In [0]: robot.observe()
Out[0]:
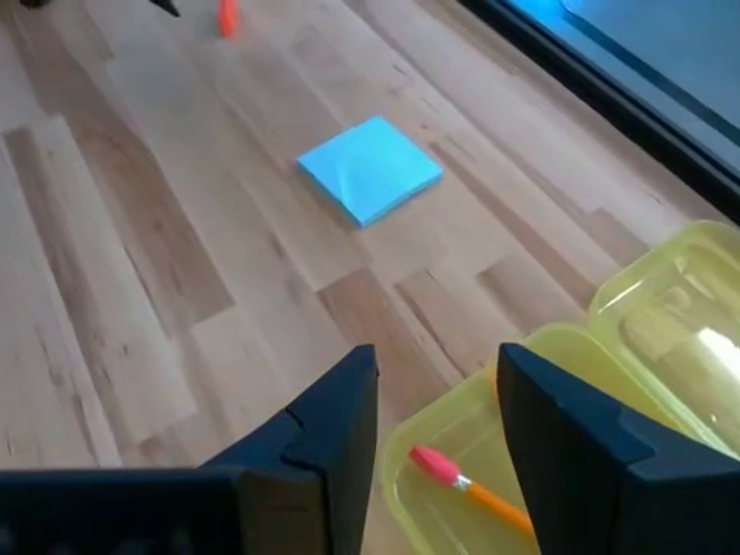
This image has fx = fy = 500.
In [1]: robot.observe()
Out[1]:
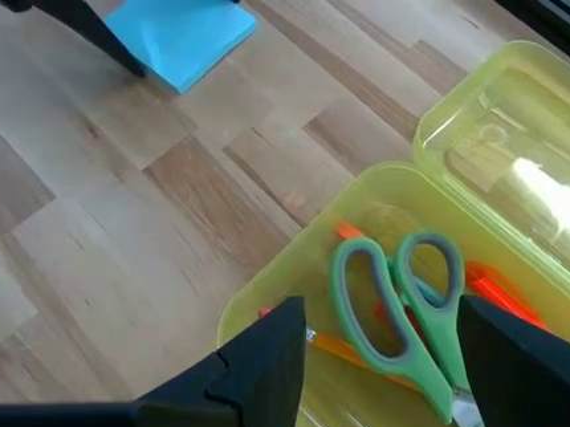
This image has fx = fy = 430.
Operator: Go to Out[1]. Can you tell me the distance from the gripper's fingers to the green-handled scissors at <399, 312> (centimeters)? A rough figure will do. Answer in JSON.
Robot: {"value_cm": 10}
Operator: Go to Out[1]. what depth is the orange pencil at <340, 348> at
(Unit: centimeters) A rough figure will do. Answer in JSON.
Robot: {"value_cm": 23}
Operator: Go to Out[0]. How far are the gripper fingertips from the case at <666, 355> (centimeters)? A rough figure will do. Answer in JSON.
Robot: {"value_cm": 24}
